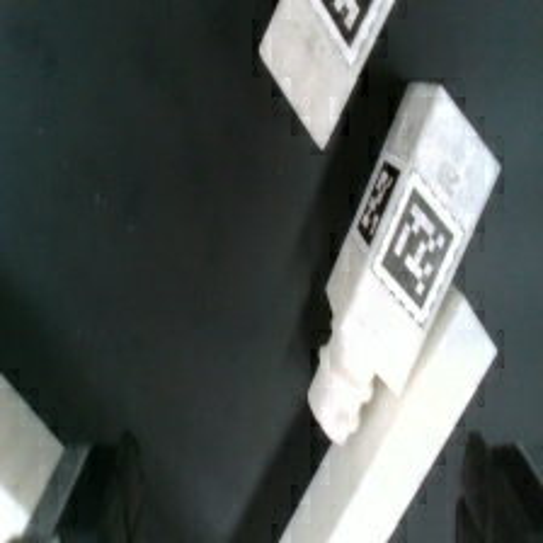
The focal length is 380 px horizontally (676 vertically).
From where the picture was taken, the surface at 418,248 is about 14.6 centimetres away.
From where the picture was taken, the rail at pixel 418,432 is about 15.7 centimetres away.
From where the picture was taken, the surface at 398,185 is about 14.4 centimetres away.
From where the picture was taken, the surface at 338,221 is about 17.4 centimetres away.
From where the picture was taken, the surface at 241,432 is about 18.7 centimetres away.
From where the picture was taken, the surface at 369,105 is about 16.7 centimetres away.
